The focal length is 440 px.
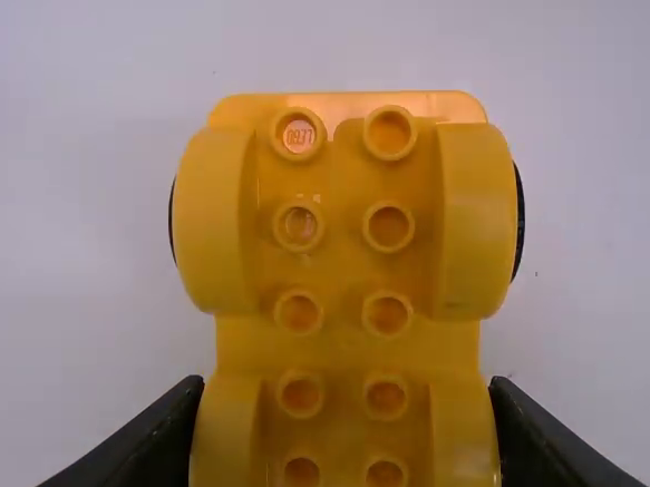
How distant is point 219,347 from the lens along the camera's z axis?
0.09m

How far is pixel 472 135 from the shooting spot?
72mm

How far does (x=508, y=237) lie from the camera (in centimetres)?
6.8

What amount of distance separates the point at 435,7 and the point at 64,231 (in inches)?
5.46

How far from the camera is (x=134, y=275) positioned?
0.14 m

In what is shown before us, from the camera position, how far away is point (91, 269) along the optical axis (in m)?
0.15

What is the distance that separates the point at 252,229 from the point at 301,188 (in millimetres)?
12

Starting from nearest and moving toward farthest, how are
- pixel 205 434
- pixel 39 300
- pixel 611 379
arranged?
1. pixel 205 434
2. pixel 611 379
3. pixel 39 300

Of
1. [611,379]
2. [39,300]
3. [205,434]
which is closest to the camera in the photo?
[205,434]

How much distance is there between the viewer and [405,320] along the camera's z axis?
0.260ft

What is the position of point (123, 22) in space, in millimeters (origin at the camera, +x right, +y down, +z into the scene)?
(-65, -72, 142)

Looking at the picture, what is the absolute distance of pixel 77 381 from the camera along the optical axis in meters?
0.15

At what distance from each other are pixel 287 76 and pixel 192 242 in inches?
3.25

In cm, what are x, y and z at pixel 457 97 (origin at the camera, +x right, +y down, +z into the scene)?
(2.4, -2.7, 7.9)

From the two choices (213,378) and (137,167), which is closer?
(213,378)

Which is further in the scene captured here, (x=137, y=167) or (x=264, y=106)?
(x=137, y=167)

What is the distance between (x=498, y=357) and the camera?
128 mm

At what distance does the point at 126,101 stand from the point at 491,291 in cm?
12.8

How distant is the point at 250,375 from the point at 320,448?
0.065 feet

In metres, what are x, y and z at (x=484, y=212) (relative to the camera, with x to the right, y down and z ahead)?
(0.025, -0.005, 0.067)

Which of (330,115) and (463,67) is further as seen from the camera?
(463,67)

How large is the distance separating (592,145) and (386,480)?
0.11 m

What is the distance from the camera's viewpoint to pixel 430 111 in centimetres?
7.9
